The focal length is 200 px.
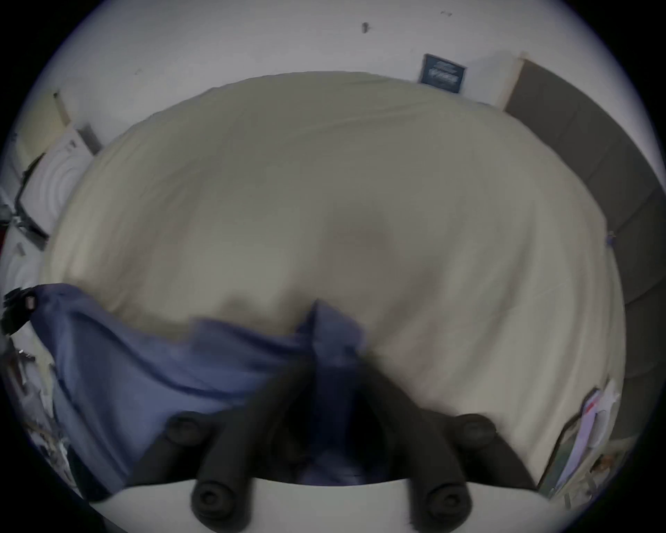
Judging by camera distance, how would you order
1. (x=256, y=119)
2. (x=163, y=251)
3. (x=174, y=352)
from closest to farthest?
1. (x=174, y=352)
2. (x=163, y=251)
3. (x=256, y=119)

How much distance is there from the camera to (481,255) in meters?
0.13

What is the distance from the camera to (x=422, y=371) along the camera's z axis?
0.10 m

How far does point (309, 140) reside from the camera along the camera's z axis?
0.18m

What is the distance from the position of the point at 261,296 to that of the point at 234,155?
0.16 m

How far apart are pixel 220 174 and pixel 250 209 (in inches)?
2.78

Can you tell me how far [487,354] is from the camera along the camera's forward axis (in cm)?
10.1

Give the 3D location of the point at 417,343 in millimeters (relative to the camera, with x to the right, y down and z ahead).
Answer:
(51, 47, 107)

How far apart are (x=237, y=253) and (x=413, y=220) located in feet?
0.43

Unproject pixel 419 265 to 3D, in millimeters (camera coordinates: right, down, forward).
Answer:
(59, -1, 126)

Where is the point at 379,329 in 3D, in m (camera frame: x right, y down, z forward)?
(0.028, 0.037, 0.112)

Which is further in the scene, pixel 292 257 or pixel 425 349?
pixel 292 257

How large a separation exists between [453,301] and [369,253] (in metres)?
0.07

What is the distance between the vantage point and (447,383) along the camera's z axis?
97 mm

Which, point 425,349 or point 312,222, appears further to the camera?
point 312,222

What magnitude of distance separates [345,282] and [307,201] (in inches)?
2.79

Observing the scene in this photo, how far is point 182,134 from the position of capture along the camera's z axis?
21.8 cm

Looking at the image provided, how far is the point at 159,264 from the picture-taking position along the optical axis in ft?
0.42

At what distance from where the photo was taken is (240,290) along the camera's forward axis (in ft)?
0.40

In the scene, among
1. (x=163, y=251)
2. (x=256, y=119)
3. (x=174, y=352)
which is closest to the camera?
(x=174, y=352)

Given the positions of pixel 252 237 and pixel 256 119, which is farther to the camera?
pixel 256 119

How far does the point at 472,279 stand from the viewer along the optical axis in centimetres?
12.1

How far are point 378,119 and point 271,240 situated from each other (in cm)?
20.5
